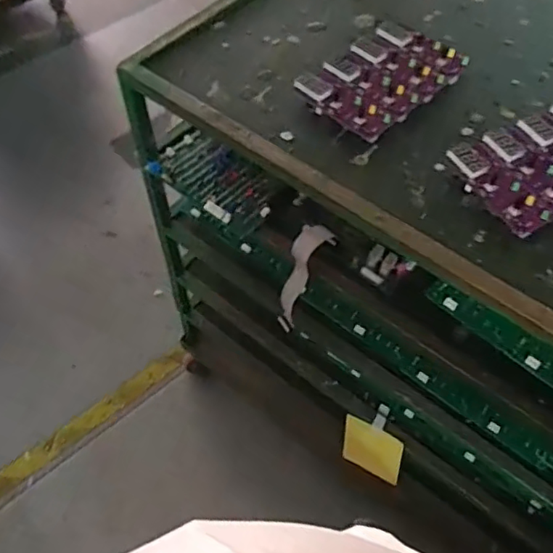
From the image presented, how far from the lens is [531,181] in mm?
553

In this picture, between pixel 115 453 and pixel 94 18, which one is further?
pixel 94 18

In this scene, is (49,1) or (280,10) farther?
(49,1)

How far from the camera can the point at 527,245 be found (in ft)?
1.761

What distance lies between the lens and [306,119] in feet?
2.096

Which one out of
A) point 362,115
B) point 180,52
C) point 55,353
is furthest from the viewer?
point 55,353

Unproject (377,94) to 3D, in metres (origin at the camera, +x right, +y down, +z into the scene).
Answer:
(0.109, -0.196, 0.624)

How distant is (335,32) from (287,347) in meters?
0.471

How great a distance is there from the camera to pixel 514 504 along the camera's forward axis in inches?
33.06

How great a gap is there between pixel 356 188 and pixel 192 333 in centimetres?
69.8

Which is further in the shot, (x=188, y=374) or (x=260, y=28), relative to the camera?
(x=188, y=374)

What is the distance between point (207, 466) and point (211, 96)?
2.955 ft

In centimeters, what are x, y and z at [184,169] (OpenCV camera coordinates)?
(-12.1, -14.1, 76.2)

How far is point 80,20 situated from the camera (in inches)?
78.92

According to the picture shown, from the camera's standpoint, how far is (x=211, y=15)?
72.5 centimetres

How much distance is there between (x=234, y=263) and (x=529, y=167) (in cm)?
43.1

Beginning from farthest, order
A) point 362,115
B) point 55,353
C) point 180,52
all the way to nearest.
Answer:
point 55,353 > point 180,52 > point 362,115

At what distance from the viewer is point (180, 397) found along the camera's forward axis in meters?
1.286

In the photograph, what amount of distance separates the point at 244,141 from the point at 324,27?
0.747ft

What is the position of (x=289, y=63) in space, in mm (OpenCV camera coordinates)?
(16, -256, 694)

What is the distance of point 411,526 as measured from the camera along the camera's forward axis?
1.073 meters

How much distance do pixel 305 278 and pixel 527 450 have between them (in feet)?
1.104

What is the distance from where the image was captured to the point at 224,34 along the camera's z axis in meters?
0.716
